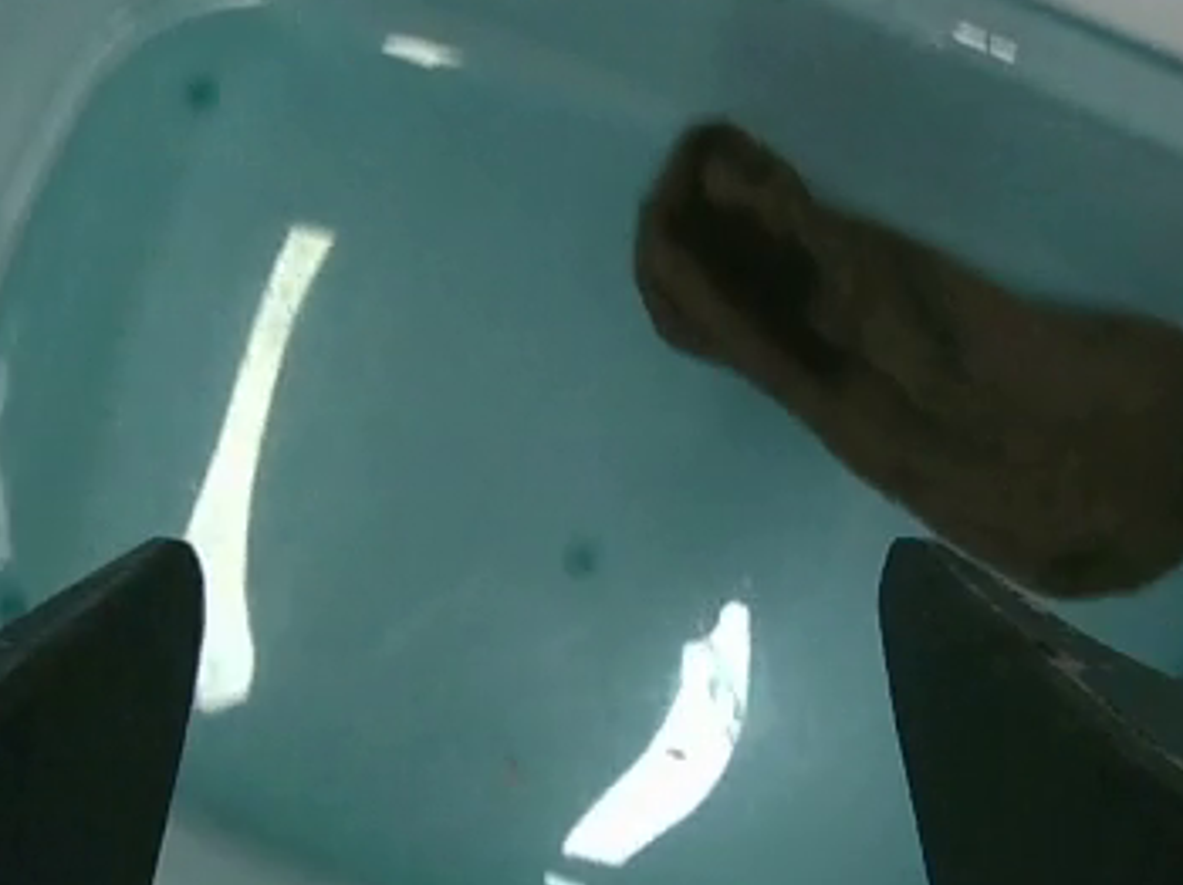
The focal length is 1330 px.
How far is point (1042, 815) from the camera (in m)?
0.099
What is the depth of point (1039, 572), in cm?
26.7
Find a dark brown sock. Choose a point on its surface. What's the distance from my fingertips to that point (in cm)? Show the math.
Where the fingertips would meet: pixel (537, 572), depth ≈ 14.9 cm
Dark brown sock: pixel (1063, 440), depth ≈ 25.7 cm
Forward = object depth − fingertip depth = 25.7 − 14.9 = 10.8 cm
Right of the fingertips ≈ 9.9 cm
Down from the fingertips ≈ -1.1 cm
Total distance = √(forward² + right² + down²) = √(10.8² + 9.9² + (-1.1)²) = 14.7 cm
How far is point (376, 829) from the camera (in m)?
0.299
